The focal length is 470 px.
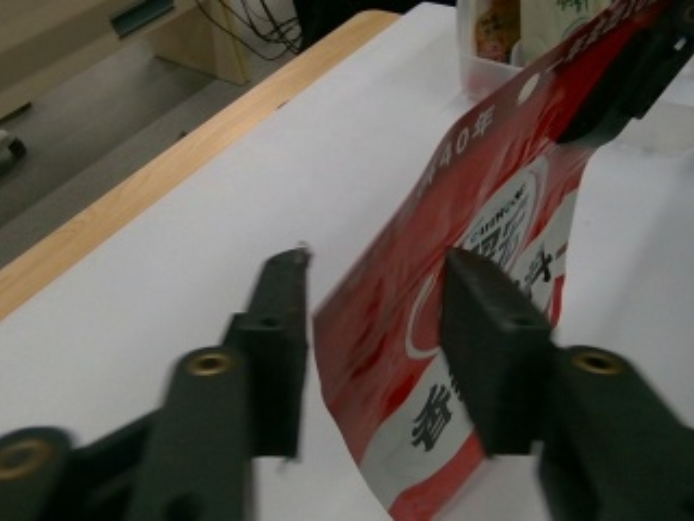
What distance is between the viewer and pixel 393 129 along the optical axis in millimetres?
462

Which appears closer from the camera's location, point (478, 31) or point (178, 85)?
point (478, 31)

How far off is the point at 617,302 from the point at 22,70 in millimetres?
1422

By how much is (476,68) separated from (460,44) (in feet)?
0.087

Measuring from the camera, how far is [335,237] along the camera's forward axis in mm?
381

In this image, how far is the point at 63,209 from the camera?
1400mm

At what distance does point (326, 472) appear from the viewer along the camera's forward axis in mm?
269

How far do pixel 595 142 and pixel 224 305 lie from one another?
0.270 meters

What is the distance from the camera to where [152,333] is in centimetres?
34.4

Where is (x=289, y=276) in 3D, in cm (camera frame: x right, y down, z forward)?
(-1.2, 0.3, 9.5)

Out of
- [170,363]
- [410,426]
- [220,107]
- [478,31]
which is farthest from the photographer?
[220,107]

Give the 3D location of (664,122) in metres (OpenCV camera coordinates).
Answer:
(0.252, -0.109, 0.381)

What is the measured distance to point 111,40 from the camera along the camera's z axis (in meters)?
1.312

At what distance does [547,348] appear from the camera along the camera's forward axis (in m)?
0.074

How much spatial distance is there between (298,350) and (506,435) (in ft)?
0.122

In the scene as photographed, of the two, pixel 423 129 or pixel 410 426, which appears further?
pixel 423 129

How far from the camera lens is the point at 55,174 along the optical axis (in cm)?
151.4

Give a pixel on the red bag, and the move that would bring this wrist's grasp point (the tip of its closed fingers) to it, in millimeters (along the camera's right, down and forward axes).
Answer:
[506,205], offset (47, -26, 42)
